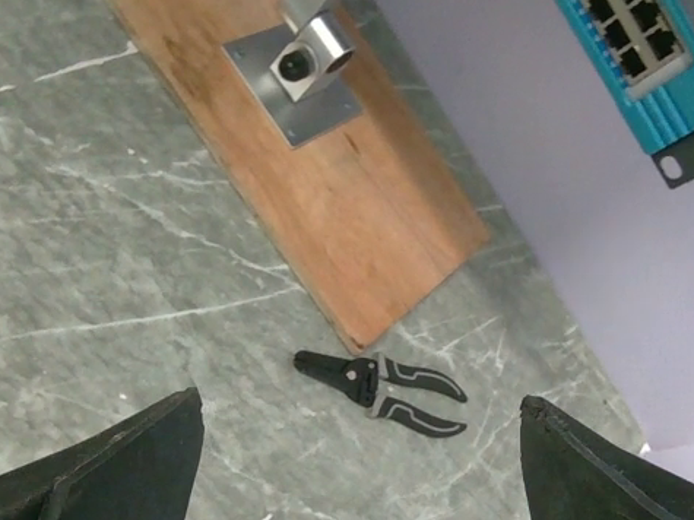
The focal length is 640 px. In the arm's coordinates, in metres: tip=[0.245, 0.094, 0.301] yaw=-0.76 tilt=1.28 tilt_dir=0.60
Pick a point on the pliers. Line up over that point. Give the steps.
Pliers: pixel (361, 379)
Going straight down, the gripper lands at: (91, 497)
Offset right in the picture: about 0.191 m
Offset up in the picture: about 0.103 m
Picture right, in the arm's axes = (cos(yaw), sin(yaw)) = (cos(-0.76), sin(-0.76)) = (0.725, -0.689)
Picture up, in the arm's axes = (-sin(yaw), cos(yaw)) = (0.689, 0.725)
Move = offset right * picture right + offset up * picture up = 0.191 * (0.725, -0.689) + 0.103 * (0.689, 0.725) = (0.209, -0.057) m
New position = tip + move = (0.245, 0.094) + (0.209, -0.057) = (0.454, 0.037) m
Distance to move = sqrt(0.209^2 + (-0.057)^2) = 0.217 m
Lined up to begin with (within 0.02 m)? 0.217 >= 0.02, so no
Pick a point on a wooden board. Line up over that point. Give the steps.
Wooden board: pixel (336, 187)
Going straight down, the gripper lands at: (91, 497)
Offset right in the picture: about 0.158 m
Offset up in the picture: about 0.268 m
Picture right, in the arm's axes = (cos(yaw), sin(yaw)) = (cos(-0.76), sin(-0.76)) = (0.725, -0.689)
Picture up, in the arm's axes = (-sin(yaw), cos(yaw)) = (0.689, 0.725)
Move = offset right * picture right + offset up * picture up = 0.158 * (0.725, -0.689) + 0.268 * (0.689, 0.725) = (0.299, 0.085) m
New position = tip + move = (0.245, 0.094) + (0.299, 0.085) = (0.544, 0.179) m
Distance to move = sqrt(0.299^2 + 0.085^2) = 0.311 m
Lined up to begin with (within 0.02 m)? 0.311 >= 0.02, so no
